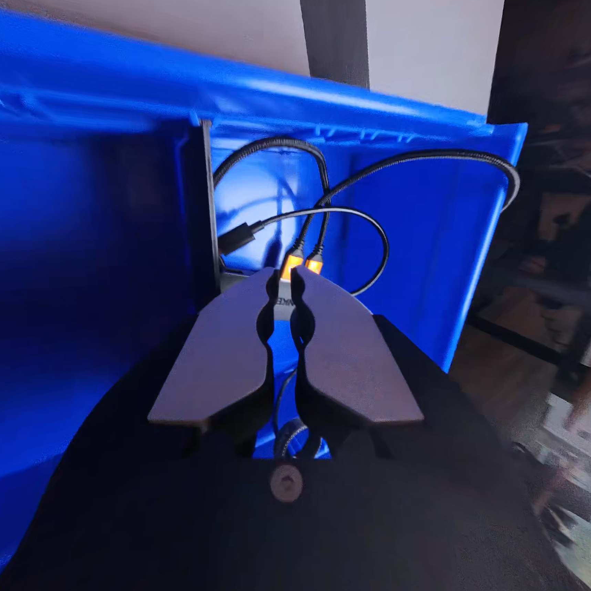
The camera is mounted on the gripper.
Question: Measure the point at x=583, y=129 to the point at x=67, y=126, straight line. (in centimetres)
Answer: 183.5 cm.

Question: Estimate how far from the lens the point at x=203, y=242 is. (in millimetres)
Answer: 119 mm.

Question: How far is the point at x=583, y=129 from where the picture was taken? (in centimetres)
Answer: 120.7 cm.

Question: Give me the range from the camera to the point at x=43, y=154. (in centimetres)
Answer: 12.1 cm.

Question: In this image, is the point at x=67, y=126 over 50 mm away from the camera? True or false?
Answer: True.

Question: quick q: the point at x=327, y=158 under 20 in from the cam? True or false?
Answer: True.

